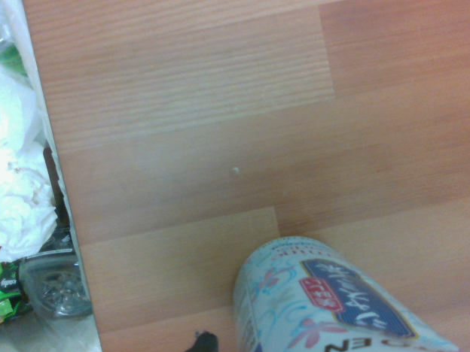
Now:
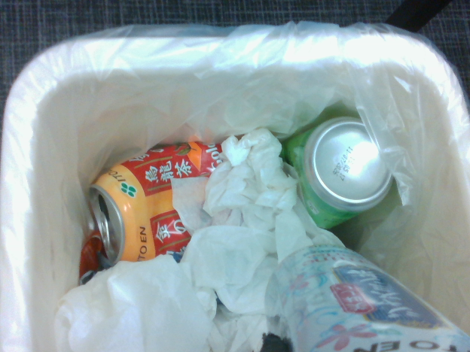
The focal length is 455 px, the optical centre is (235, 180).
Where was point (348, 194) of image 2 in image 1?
out of view
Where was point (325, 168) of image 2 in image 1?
out of view
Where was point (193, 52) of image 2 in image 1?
out of view
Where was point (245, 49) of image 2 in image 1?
out of view
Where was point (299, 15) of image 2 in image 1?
out of view
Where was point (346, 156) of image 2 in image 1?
out of view
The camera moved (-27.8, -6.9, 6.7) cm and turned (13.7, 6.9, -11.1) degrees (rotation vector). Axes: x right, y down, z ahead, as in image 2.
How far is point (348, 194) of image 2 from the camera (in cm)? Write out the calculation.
In image 1: out of view, so can't triangulate
Depth: about 26.2 cm
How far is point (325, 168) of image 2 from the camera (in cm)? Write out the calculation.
In image 1: out of view, so can't triangulate
Depth: about 26.2 cm
